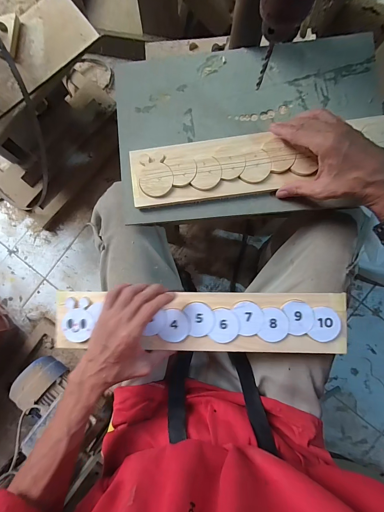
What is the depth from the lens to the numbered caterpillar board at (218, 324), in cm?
36.5
